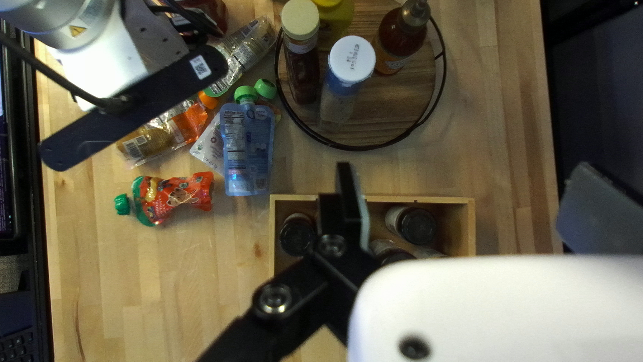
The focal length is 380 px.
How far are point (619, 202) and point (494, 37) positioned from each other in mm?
529

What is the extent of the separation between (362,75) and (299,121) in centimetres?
21.5

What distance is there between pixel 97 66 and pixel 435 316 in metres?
0.29

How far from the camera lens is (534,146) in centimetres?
58.3

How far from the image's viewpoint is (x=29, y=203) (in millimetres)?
530

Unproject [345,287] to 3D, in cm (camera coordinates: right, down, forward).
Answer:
(0.7, 3.0, 10.5)

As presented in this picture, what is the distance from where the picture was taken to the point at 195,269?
550mm

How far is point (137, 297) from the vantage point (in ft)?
1.78

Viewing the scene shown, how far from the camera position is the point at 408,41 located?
16.51 inches

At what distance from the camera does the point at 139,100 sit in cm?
27.4

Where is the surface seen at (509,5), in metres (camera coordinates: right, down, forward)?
(0.288, -0.270, 0.579)

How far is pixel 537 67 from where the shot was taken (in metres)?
0.58

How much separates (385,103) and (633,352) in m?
0.50

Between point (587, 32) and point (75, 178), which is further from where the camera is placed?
point (587, 32)

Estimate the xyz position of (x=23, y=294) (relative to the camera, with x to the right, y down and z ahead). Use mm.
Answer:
(-588, 223, 729)

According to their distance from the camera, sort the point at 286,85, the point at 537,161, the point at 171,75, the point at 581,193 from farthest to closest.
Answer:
the point at 537,161 > the point at 286,85 > the point at 171,75 > the point at 581,193

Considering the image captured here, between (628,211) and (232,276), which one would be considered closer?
(628,211)

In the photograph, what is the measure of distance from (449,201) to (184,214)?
36.8cm

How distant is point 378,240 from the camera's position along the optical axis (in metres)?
0.53

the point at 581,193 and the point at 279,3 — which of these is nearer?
the point at 581,193

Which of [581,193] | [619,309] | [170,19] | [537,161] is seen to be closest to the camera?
[619,309]

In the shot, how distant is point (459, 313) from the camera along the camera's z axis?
0.257 feet

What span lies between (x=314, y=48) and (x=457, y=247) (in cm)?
31.3
